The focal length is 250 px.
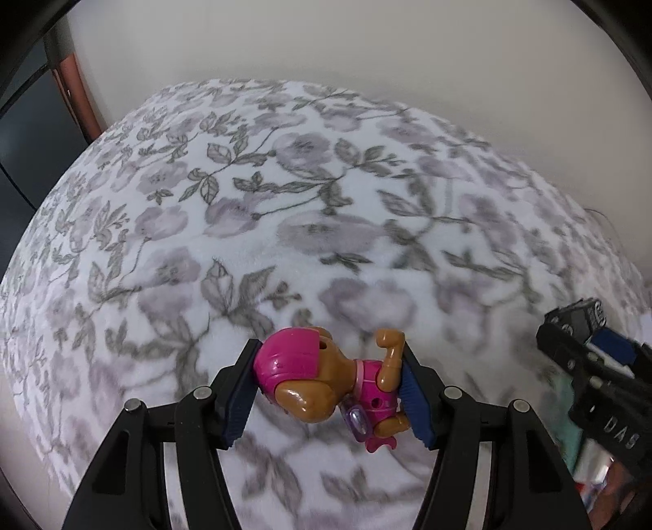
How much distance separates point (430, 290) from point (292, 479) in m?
0.16

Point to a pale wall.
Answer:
(366,49)

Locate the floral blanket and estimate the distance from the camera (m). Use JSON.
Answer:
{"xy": [285, 204], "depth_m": 0.208}

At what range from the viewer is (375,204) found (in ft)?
0.69

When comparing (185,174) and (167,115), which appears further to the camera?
(167,115)

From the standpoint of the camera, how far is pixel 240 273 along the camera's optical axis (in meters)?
0.18

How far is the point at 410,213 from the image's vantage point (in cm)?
20.7

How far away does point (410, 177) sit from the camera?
8.94 inches

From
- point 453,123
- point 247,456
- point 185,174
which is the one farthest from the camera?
point 453,123

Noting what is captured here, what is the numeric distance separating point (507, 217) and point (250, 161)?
0.28 m

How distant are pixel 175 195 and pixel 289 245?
144 mm

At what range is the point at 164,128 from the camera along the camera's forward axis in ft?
0.92

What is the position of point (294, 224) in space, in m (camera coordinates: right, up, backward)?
(-0.025, 0.045, -0.198)

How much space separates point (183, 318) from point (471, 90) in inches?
18.00

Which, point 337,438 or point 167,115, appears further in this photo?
point 167,115

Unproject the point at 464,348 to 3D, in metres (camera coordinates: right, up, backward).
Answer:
(0.103, -0.050, -0.159)

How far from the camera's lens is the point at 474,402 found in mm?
63

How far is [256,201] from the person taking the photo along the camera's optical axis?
0.686 ft

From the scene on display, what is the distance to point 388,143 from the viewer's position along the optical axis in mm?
252
